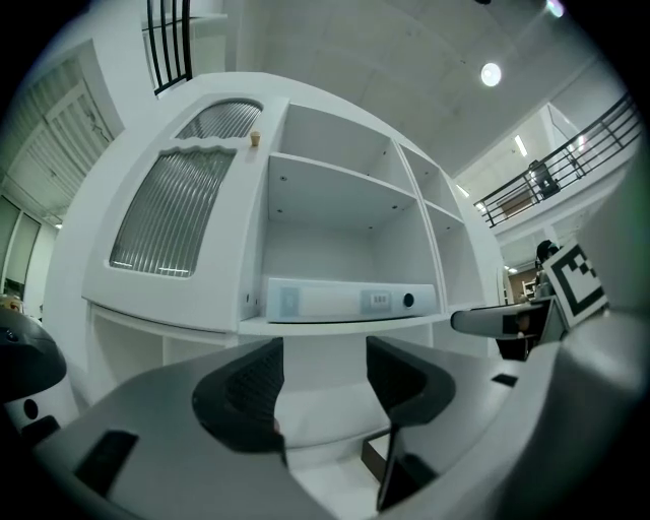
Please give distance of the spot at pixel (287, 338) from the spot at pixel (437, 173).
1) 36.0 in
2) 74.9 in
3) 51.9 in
1
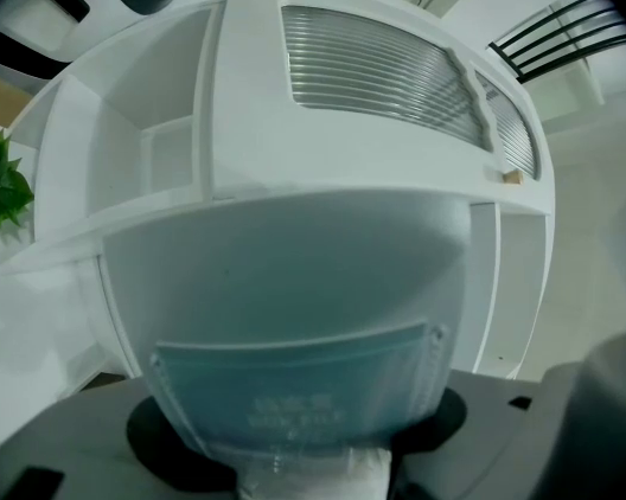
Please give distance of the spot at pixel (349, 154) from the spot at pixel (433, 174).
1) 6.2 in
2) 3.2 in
2
